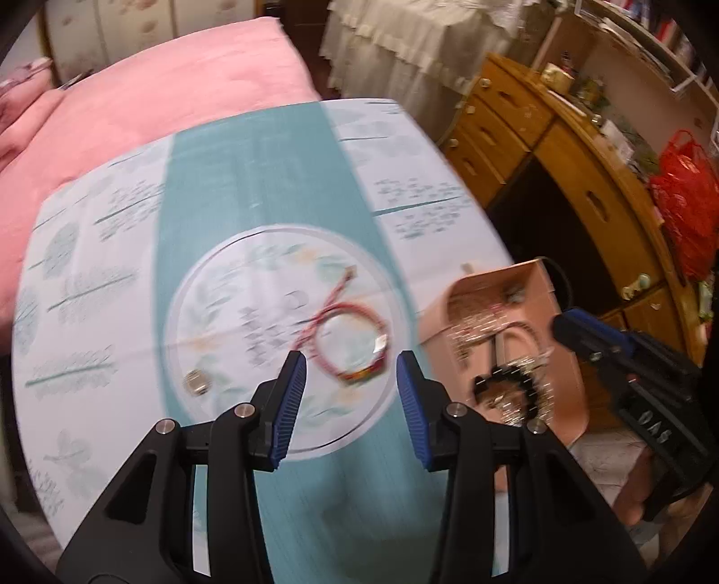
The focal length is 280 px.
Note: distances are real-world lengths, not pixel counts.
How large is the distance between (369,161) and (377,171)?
18 mm

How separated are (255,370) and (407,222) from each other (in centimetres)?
20.5

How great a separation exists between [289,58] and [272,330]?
980 millimetres

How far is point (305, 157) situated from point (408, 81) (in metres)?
0.94

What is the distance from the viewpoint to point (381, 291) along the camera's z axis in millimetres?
243

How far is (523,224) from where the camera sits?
3.233ft

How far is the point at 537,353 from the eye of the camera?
0.770 feet

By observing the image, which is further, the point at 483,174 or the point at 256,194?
the point at 483,174

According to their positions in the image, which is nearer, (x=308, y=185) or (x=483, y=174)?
(x=308, y=185)

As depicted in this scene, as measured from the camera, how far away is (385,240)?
0.27m

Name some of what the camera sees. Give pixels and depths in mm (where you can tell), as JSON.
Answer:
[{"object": "red cord bracelet", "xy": [351, 337]}, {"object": "small round brooch", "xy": [197, 382], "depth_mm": 186}]

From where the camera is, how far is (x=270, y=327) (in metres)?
0.21

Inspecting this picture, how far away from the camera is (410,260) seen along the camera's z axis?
26.1 cm

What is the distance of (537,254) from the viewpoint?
3.499 feet

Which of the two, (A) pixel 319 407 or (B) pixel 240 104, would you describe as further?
(B) pixel 240 104

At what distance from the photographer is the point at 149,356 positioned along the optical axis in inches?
7.32

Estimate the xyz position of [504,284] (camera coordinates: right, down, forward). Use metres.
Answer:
(0.151, 0.002, 0.246)

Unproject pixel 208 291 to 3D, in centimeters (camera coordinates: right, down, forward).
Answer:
(-12.7, 0.8, 22.0)
